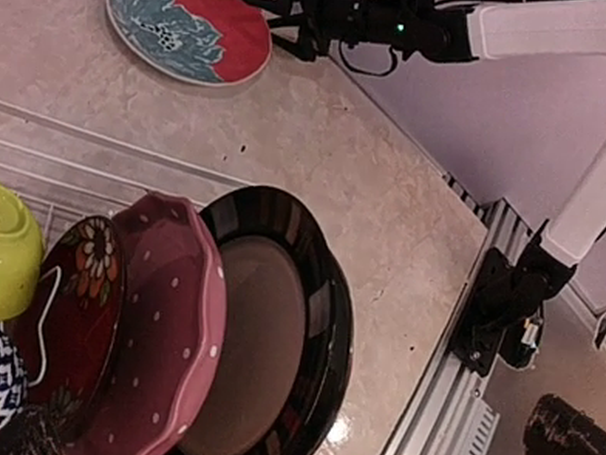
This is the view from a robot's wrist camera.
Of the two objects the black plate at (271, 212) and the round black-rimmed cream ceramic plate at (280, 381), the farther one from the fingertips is the black plate.
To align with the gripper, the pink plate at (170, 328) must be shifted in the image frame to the right.
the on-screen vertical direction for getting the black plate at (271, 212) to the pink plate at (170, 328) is down
